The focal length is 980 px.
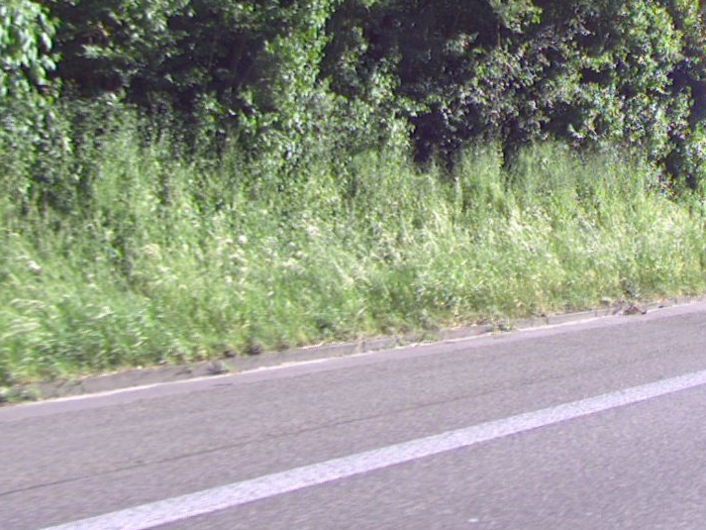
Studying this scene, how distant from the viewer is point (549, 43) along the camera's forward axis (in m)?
18.4

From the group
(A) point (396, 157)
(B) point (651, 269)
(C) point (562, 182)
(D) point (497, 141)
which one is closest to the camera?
(B) point (651, 269)

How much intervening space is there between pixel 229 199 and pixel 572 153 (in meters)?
8.01

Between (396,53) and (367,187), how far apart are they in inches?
151

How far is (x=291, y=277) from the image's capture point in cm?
1066

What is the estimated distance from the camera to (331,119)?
48.6ft

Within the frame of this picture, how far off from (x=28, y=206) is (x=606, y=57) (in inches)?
493

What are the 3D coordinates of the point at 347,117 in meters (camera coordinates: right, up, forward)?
(-0.09, 2.20, 15.02)

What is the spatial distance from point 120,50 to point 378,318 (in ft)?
17.2

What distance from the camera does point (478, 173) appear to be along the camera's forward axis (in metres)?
16.3

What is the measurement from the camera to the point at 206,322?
919 cm

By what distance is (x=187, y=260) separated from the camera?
10.1m

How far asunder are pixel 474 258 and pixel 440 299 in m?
0.87

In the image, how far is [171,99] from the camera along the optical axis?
1620cm

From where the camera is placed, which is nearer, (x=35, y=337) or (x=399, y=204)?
(x=35, y=337)

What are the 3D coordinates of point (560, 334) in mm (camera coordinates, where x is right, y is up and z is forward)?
(2183, -689, 10418)

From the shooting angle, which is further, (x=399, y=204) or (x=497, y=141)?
(x=497, y=141)

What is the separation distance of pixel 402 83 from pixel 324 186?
152 inches

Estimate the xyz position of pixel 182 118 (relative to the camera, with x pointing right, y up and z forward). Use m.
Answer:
(-2.48, 2.05, 14.19)

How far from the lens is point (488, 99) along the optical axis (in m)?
17.2

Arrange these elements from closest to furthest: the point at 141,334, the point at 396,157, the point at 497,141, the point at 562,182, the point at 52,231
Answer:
the point at 141,334 < the point at 52,231 < the point at 396,157 < the point at 562,182 < the point at 497,141

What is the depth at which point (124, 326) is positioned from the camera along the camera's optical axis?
8.71 meters

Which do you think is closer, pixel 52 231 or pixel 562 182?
pixel 52 231
